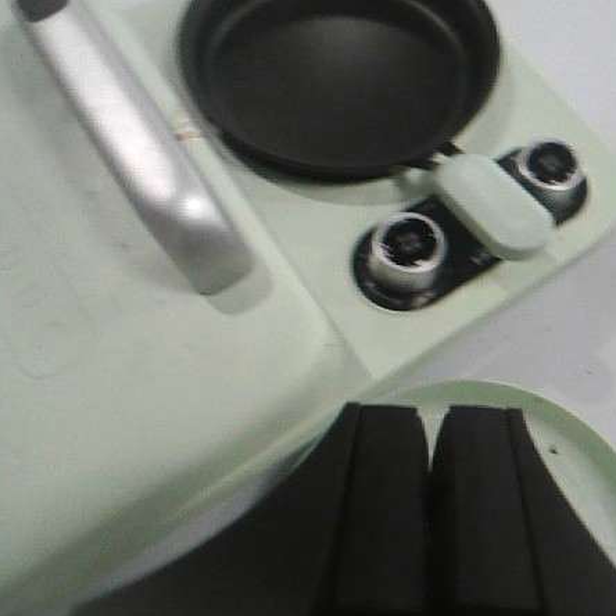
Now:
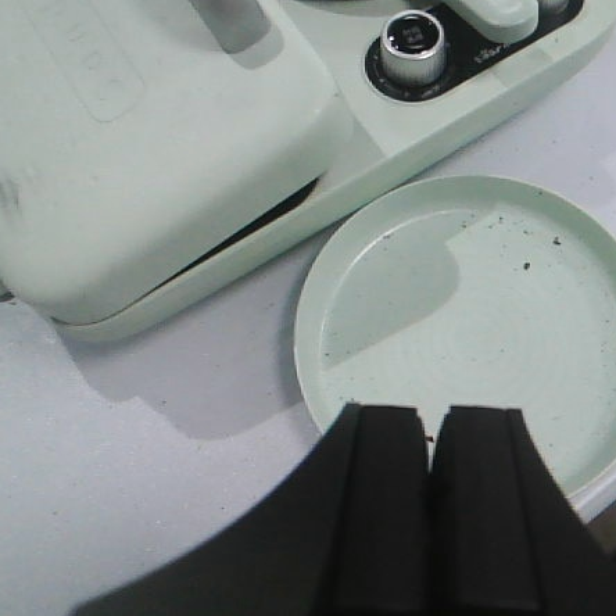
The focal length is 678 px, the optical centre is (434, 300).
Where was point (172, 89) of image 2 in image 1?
[130, 338]
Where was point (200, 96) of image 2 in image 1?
[165, 348]
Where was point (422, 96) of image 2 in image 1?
[414, 304]
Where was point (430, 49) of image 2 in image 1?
[429, 260]
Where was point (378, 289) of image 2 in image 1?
hidden
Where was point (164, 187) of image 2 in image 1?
[115, 467]
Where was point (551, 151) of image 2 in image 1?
[544, 339]
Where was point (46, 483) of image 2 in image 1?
out of view
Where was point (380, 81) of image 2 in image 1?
[368, 285]
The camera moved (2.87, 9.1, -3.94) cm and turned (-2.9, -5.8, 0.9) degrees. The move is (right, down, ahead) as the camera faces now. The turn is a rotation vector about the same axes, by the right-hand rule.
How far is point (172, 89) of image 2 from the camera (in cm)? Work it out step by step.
Same point in image 1: (130, 338)
Lens distortion: small
Corrected for the turn = (130, 338) rotated by (2.9, 5.8, -0.9) degrees = (210, 307)
Parallax in y = 307 − 89 = 218 px
Pixels from centre = 307 − 300 = 7 px
Depth = (focal length × move down − pixels from centre × move ahead) ÷ parallax = (678 × 9.1 − 7 × (-3.94)) ÷ 218 = (6169.8 − (-27.58)) ÷ 218 = 6197.38 ÷ 218 = 28.4 cm
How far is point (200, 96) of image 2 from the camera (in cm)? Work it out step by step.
Same point in image 1: (165, 348)
Lens distortion: small
Corrected for the turn = (165, 348) rotated by (2.9, 5.8, -0.9) degrees = (243, 316)
Parallax in y = 316 − 96 = 220 px
Pixels from centre = 316 − 300 = 16 px
Depth = (focal length × move down − pixels from centre × move ahead) ÷ parallax = (678 × 9.1 − 16 × (-3.94)) ÷ 220 = (6169.8 − (-63.04)) ÷ 220 = 6232.84 ÷ 220 = 28.3 cm
